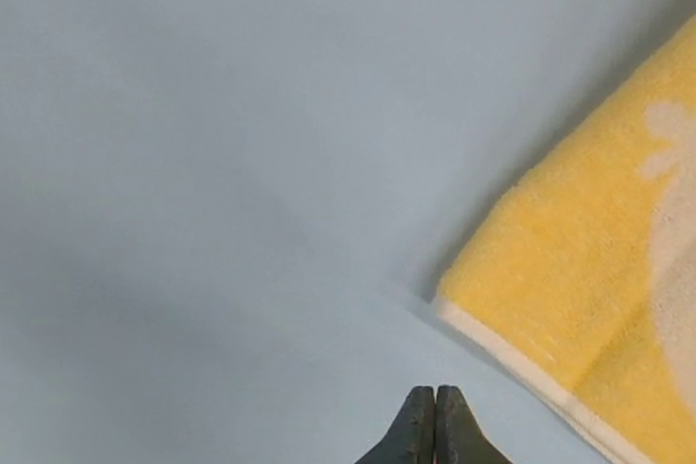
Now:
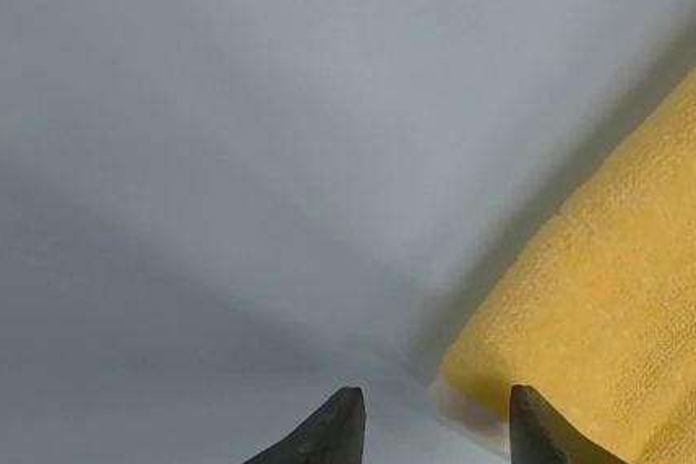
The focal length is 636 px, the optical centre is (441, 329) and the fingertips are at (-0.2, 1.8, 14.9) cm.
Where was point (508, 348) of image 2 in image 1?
[482, 271]
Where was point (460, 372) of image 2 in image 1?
[450, 288]
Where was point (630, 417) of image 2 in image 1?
[580, 337]
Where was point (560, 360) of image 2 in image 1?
[520, 285]
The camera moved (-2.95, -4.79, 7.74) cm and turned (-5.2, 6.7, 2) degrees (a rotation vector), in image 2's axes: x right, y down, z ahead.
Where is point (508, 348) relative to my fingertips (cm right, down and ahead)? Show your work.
Match in image 1: (482, 271)
Lens distortion: small
With the camera's turn undone = (482, 271) rotated by (5.2, -6.7, -2) degrees = (404, 212)
Disparity in y = 212 - 348 = -136 px
Pixels from centre = 212 - 329 = -117 px
Depth = (focal length · move down - pixels from centre · move ahead) / disparity = (636 · (-4.79) - (-117) · 7.74) / (-136) = (-3046.44 - (-905.58)) / (-136) = -2140.86 / (-136) = 15.7 cm
Right of the camera = (x - centre x) · depth / focal length = (508 - 441) · 15.7 / 636 = 1.7 cm
Down from the camera = (y - centre y) · depth / focal length = (348 - 329) · 15.7 / 636 = 0.5 cm
From the fingertips = (right, down, depth) - fingertips = (1.7, 0.5, 15.7) - (-0.2, 1.8, 14.9) = (1.9, -1.3, 0.8) cm
Between the fingers? maybe
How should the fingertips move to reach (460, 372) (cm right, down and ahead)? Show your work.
Match in image 1: (450, 288)
Lens distortion: small
With the camera's turn undone = (450, 288) rotated by (5.2, -6.7, -2) degrees = (373, 230)
Disparity in y = 230 - 372 = -142 px
Pixels from centre = 230 - 329 = -99 px
Depth = (focal length · move down - pixels from centre · move ahead) / disparity = (636 · (-4.79) - (-99) · 7.74) / (-142) = (-3046.44 - (-766.26)) / (-142) = -2280.18 / (-142) = 16.1 cm
Right of the camera = (x - centre x) · depth / focal length = (460 - 441) · 16.1 / 636 = 0.5 cm
Down from the camera = (y - centre y) · depth / focal length = (372 - 329) · 16.1 / 636 = 1.1 cm
From the fingertips = (right, down, depth) - fingertips = (0.5, 1.1, 16.1) - (-0.2, 1.8, 14.9) = (0.7, -0.7, 1.2) cm
Between the fingers? maybe
